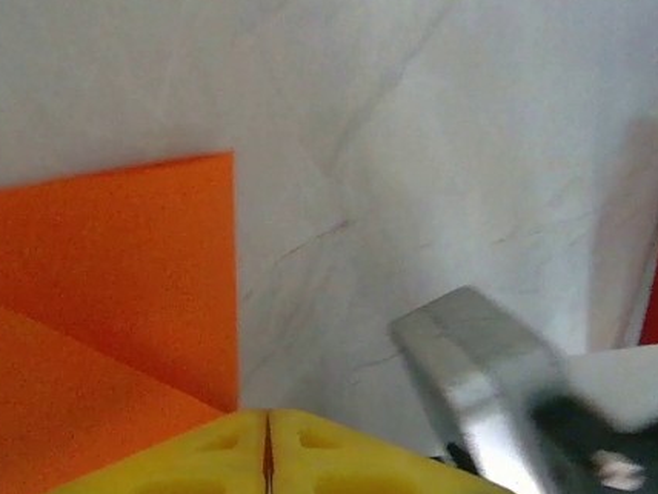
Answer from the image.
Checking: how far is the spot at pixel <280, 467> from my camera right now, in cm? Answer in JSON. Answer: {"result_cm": 7.3}
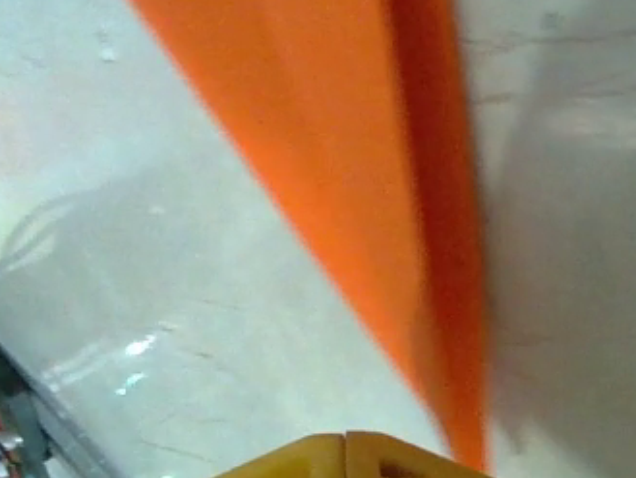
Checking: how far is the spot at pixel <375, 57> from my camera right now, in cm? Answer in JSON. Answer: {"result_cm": 8.5}
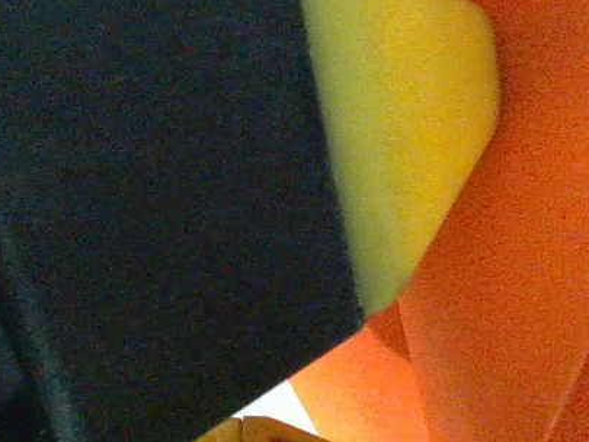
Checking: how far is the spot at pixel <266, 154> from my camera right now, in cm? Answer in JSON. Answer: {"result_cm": 4.8}
